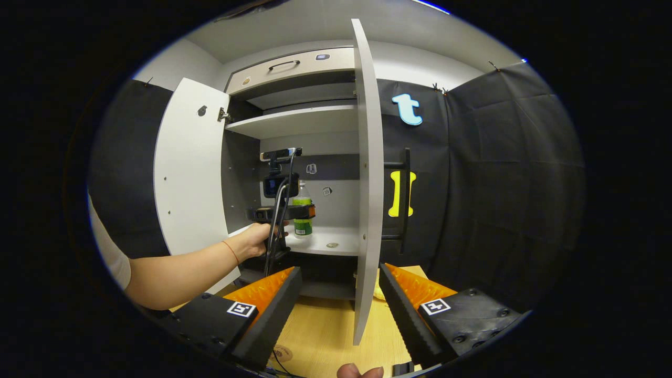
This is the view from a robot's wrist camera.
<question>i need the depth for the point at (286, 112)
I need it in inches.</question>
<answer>It's roughly 17.4 inches from the lens.</answer>
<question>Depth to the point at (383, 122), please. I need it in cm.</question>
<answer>93.3 centimetres.</answer>
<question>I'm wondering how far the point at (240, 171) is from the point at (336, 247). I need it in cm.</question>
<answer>Just about 50.0 centimetres.</answer>
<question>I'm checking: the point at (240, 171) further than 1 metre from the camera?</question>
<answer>No.</answer>
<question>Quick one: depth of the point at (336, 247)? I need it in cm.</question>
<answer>Somewhere near 47.9 centimetres.</answer>
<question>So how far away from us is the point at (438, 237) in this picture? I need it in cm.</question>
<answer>Somewhere near 100.8 centimetres.</answer>
